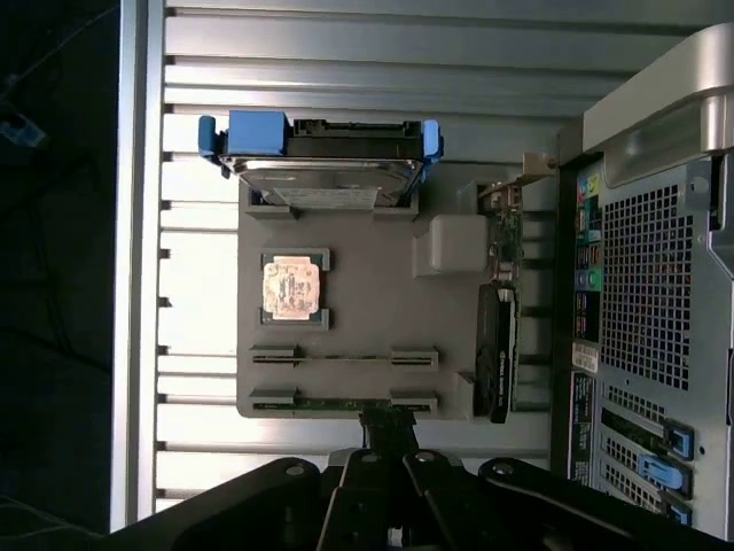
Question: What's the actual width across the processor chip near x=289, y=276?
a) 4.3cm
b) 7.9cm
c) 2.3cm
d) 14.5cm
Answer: a) 4.3cm

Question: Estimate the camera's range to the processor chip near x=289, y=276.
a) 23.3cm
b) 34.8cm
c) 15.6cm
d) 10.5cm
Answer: b) 34.8cm

